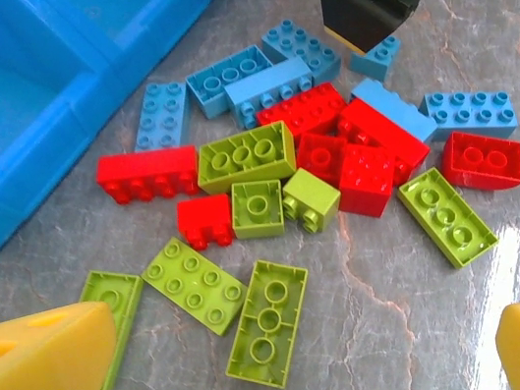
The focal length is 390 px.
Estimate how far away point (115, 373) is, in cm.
21.9
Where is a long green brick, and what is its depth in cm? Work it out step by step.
Location: (209, 294)
Endpoints: (181, 306), (213, 263)
Apparent span = √((213 - 181)² + (306 - 263)²) = 54 px
Real span ≈ 3.1 cm
Distance = focal length · real span / apparent span = 390 · 3.1 / 54 = 22.4 cm
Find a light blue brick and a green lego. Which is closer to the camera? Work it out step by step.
Light blue brick: pixel (207, 83), depth ≈ 30.0 cm
Green lego: pixel (463, 236), depth ≈ 25.1 cm
Compare the depths: 25.1 < 30.0
Closer to the camera: green lego
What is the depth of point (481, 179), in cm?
25.8
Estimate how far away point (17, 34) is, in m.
0.254
